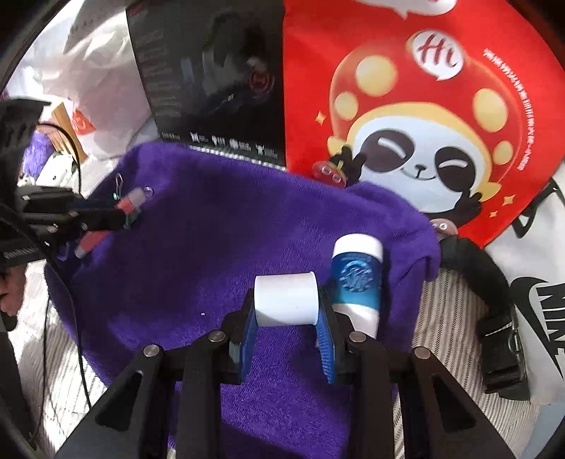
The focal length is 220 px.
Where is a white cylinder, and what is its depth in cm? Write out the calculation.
Position in the image: (287, 298)
Opposite edges: (254, 301), (317, 298)
Span in pixels = √((317 - 254)² + (301 - 298)²) = 63 px
Real span ≈ 3.0 cm
Depth = focal length · real span / span in pixels = 220 · 3.0 / 63 = 10.5 cm
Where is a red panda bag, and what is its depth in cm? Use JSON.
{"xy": [377, 96], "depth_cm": 10.9}
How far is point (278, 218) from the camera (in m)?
0.180
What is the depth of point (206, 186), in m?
0.196
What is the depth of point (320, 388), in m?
0.116
